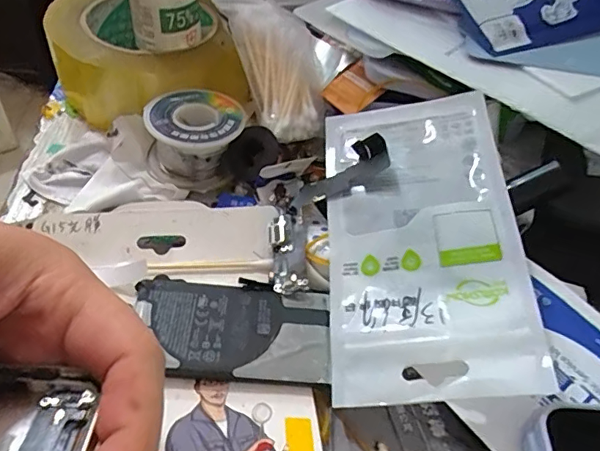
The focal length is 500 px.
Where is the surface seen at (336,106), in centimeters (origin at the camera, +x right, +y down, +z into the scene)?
(2.1, -7.0, 29.4)

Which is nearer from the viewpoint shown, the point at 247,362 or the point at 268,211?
the point at 247,362

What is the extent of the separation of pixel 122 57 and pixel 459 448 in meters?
0.263

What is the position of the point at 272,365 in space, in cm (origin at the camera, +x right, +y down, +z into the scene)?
(-1.1, 5.5, 19.7)

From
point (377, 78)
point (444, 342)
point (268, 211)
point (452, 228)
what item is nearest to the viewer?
point (444, 342)

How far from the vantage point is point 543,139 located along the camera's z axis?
0.927 feet

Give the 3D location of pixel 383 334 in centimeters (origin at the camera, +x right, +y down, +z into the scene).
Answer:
(3.3, 4.3, 19.9)

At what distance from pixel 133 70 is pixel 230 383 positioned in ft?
0.608

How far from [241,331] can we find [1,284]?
9.4 centimetres

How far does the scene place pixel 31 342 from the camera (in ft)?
0.478

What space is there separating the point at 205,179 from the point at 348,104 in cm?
9.3

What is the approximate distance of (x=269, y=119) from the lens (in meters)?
0.273

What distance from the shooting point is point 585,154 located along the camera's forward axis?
0.757 ft

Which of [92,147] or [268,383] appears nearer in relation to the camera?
[268,383]

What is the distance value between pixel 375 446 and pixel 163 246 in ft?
0.422

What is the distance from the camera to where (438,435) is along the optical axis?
198 mm

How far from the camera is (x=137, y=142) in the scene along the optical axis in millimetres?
284

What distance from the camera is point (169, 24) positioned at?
281 millimetres

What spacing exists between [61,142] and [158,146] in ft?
0.209

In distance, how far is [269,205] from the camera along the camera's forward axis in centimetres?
25.1

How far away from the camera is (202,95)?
11.07 inches

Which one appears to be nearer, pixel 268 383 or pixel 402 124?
pixel 268 383

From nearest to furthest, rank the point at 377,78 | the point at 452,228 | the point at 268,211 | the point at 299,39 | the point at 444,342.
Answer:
the point at 444,342
the point at 452,228
the point at 268,211
the point at 377,78
the point at 299,39
